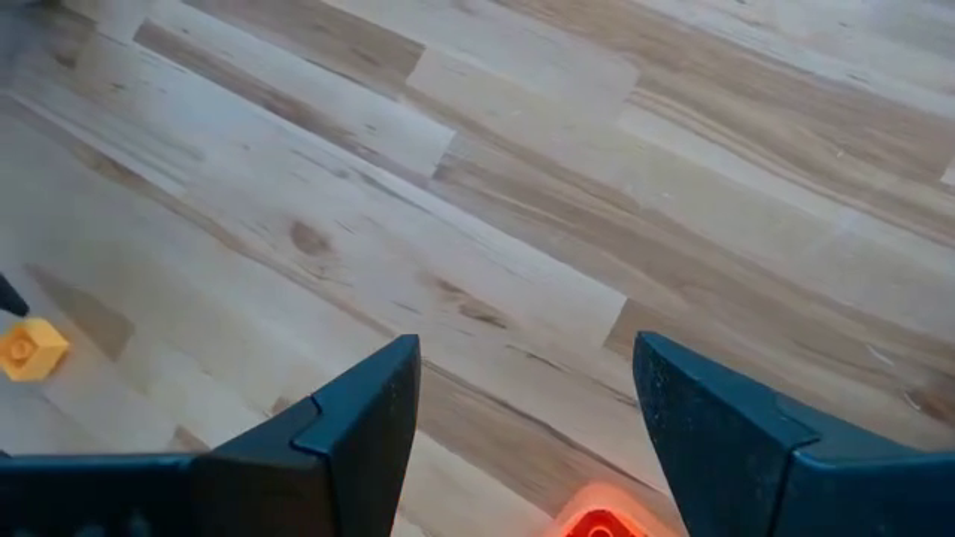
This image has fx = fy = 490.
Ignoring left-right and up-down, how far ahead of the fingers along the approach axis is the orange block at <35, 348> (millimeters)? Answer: 193 mm
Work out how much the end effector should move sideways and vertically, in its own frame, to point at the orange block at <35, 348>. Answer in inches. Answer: left 12.6 in, down 4.3 in
